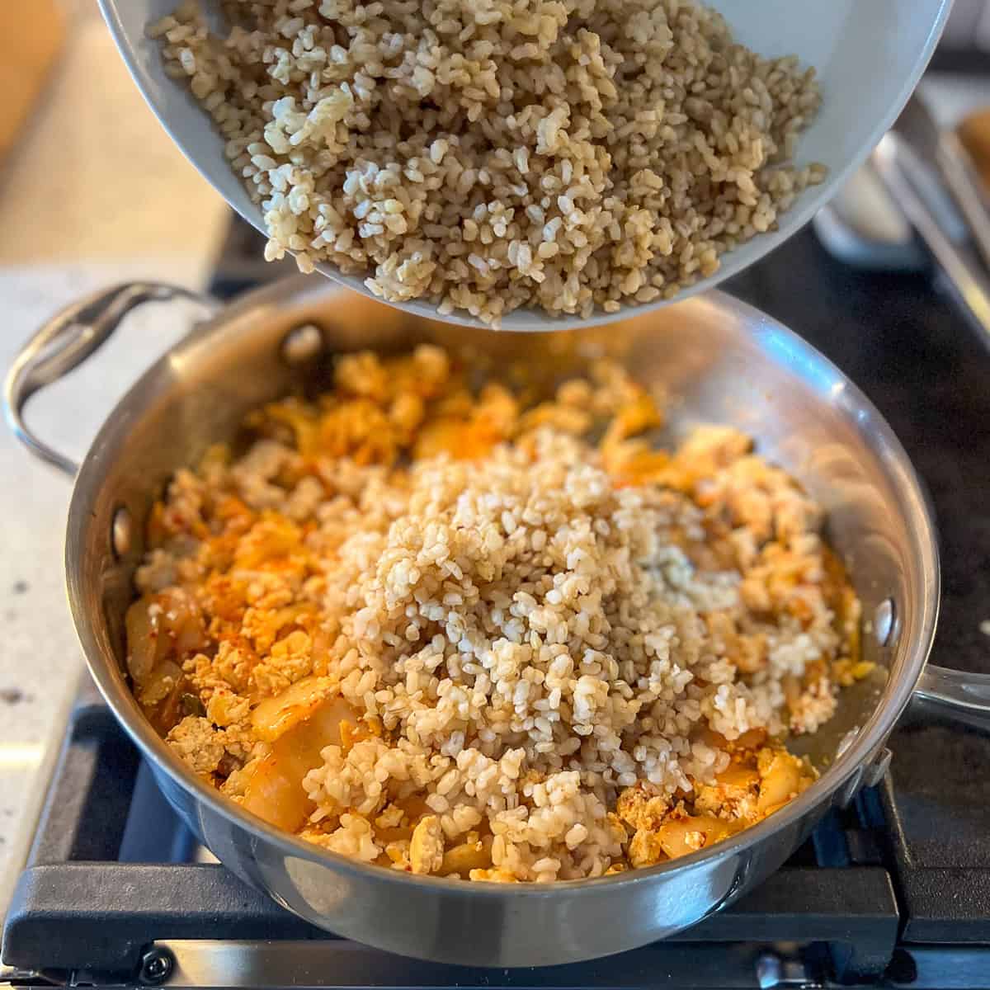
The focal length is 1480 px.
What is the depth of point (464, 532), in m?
0.474
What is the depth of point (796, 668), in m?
0.507
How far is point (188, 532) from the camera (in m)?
0.541
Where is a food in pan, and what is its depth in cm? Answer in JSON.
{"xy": [489, 624], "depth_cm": 46.9}
